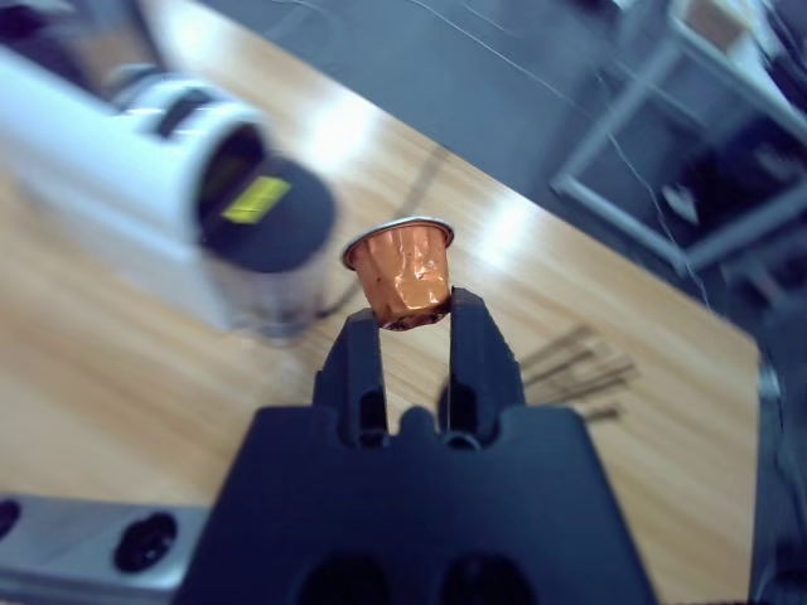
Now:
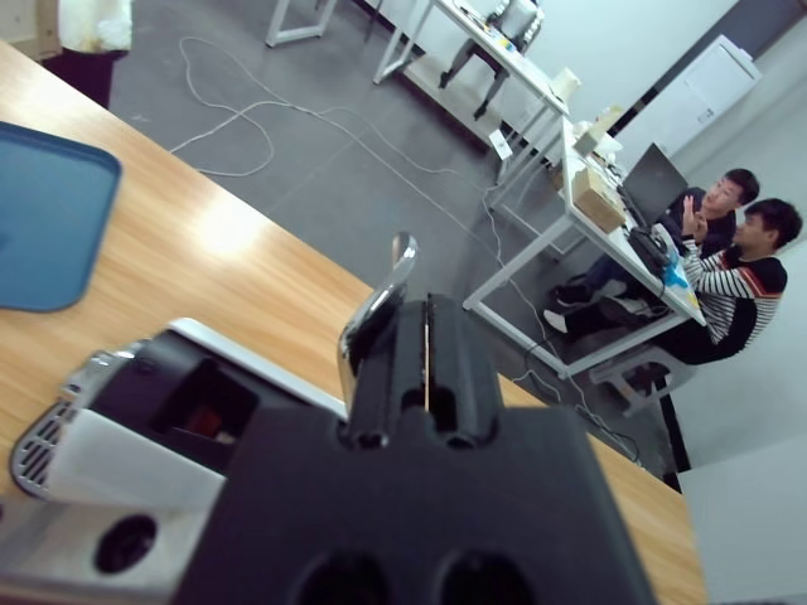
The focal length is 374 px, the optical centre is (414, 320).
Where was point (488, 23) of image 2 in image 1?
out of view
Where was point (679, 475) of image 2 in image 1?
out of view
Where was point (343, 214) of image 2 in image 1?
[417, 95]
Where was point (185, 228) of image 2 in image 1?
[173, 35]
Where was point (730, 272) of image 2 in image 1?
out of view
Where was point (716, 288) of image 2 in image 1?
out of view
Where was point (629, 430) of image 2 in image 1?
[767, 332]
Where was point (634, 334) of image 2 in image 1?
[776, 202]
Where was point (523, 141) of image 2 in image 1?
out of view
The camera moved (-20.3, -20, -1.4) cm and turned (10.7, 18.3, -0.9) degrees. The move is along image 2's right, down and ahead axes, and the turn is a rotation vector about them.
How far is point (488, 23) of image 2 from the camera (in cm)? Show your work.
In image 1: out of view, so can't triangulate
Depth by eye ≈ 282.5 cm
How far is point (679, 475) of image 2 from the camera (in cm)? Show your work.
In image 1: out of view, so can't triangulate
Depth by eye ≈ 219.3 cm
